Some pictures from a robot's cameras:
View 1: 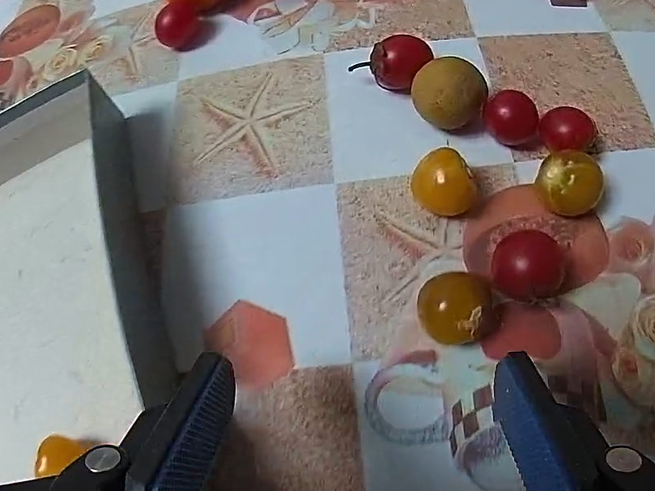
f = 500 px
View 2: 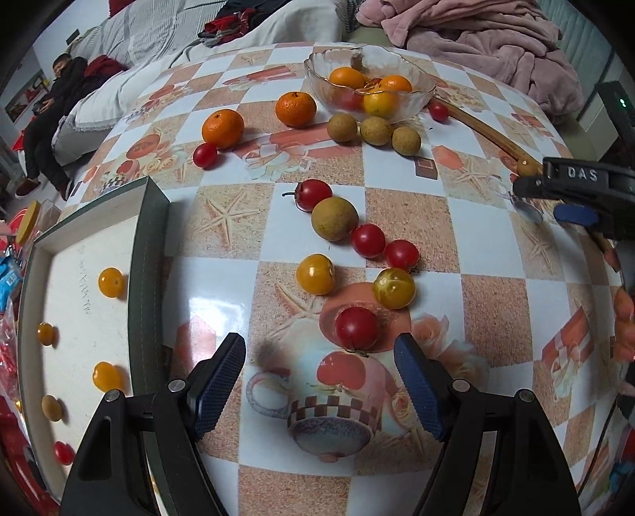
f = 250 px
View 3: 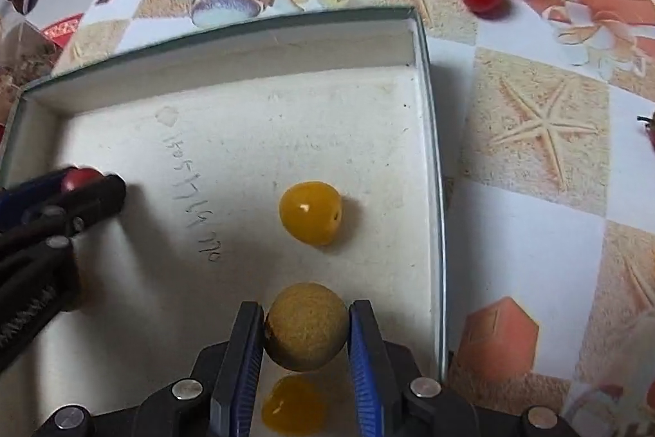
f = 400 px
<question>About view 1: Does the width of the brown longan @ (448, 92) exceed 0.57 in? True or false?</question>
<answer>True.</answer>
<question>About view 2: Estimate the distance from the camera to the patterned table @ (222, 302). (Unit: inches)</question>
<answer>About 5.5 in.</answer>
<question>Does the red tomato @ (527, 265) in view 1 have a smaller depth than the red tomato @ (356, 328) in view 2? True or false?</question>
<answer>False.</answer>
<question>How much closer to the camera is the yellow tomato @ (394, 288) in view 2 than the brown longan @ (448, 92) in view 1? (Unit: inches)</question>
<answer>1.6 in.</answer>
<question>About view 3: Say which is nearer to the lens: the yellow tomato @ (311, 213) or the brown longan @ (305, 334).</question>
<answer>The brown longan.</answer>
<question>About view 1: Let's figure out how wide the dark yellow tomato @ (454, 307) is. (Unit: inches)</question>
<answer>About 1.0 in.</answer>
